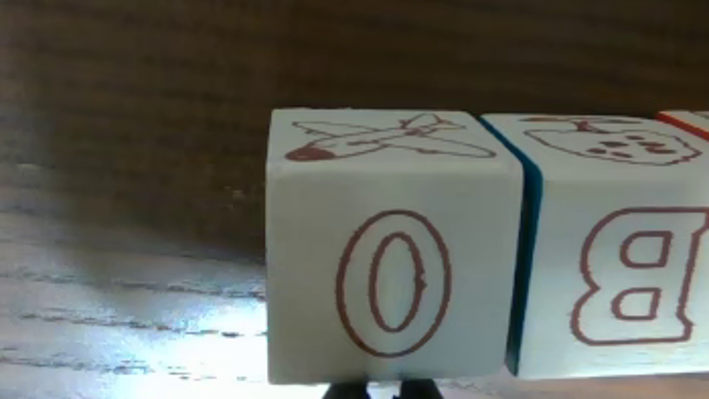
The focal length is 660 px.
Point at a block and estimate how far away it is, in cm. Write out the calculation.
Pixel: (394, 183)
Opposite edges: (268, 246), (515, 246)
Apparent size = 515 - 268 = 247 px
True size ≈ 2.9 cm
Depth = focal length × true size / apparent size = 660 × 2.9 / 247 = 7.7 cm
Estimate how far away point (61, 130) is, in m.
0.097
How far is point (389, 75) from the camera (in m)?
0.101
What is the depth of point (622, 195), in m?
0.077
